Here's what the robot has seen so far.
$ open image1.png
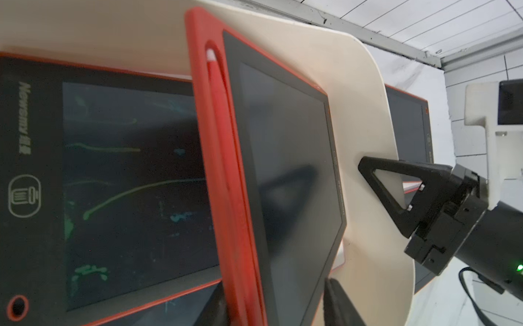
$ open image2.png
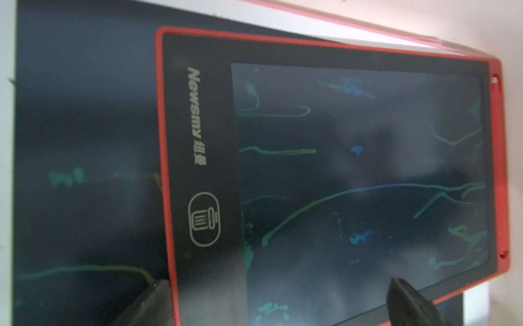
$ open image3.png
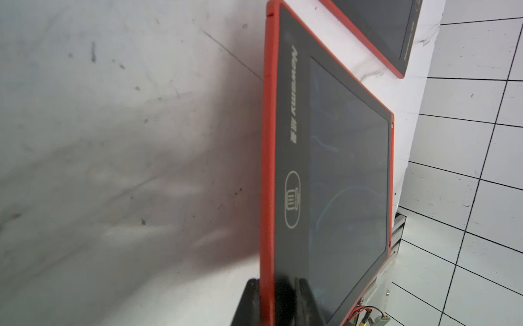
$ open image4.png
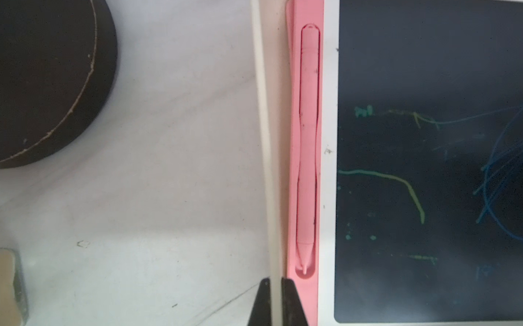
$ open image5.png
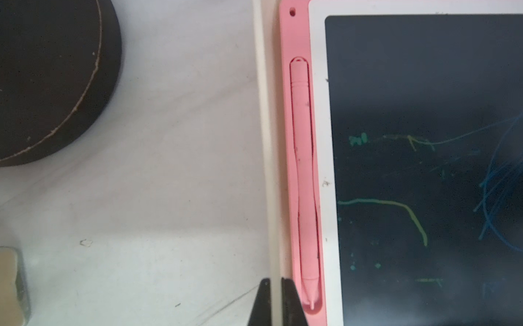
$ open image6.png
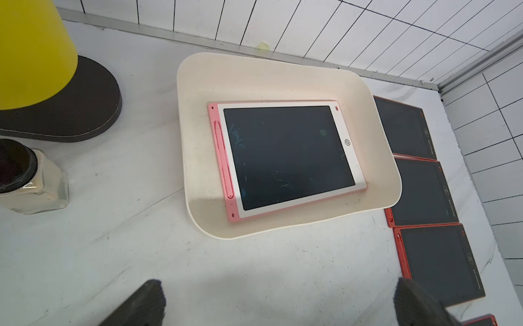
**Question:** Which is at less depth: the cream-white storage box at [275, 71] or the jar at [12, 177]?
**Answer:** jar

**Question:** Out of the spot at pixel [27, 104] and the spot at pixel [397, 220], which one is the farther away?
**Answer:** spot at pixel [397, 220]

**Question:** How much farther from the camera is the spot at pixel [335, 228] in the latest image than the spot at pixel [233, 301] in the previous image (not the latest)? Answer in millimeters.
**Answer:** 299

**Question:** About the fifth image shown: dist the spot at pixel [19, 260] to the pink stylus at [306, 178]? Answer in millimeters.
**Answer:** 152

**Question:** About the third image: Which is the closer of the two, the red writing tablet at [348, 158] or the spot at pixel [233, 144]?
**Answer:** spot at pixel [233, 144]

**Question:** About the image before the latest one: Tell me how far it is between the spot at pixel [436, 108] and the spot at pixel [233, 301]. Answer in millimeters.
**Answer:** 143

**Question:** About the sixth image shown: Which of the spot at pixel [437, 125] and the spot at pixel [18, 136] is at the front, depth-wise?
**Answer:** spot at pixel [18, 136]

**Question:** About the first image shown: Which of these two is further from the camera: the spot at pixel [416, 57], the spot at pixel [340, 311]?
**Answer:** spot at pixel [416, 57]

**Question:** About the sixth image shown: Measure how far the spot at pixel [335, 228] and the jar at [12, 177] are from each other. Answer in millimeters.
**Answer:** 417

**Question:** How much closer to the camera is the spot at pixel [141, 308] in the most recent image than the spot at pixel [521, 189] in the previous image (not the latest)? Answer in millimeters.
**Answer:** 39

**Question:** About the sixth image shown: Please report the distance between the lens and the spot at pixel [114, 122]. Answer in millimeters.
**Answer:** 356

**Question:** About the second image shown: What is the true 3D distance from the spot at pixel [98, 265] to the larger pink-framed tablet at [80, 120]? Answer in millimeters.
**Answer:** 49

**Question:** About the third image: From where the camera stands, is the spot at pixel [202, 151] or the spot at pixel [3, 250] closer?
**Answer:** spot at pixel [3, 250]

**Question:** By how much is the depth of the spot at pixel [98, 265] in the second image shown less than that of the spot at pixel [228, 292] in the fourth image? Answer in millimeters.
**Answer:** 46

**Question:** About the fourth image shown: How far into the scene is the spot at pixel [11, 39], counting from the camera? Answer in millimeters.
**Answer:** 120

